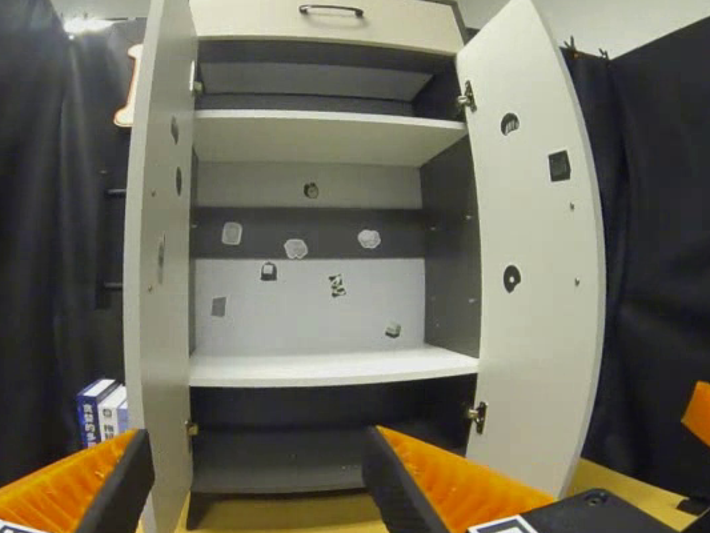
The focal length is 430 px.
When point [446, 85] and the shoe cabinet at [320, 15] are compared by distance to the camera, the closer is the shoe cabinet at [320, 15].
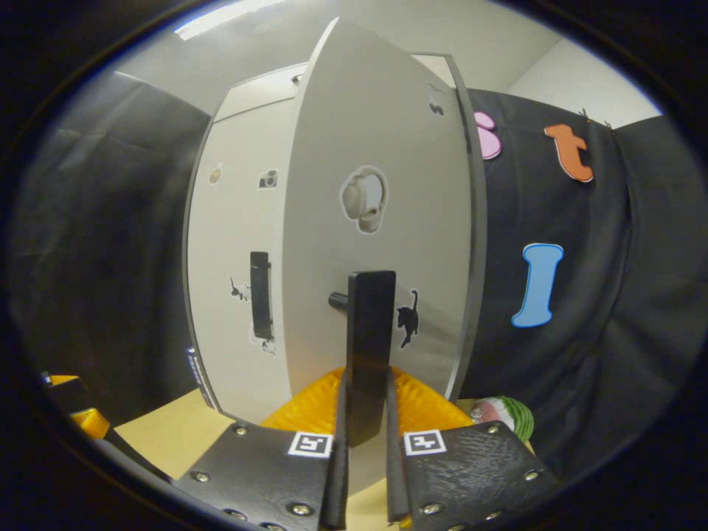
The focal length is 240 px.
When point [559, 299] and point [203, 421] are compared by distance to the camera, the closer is point [203, 421].
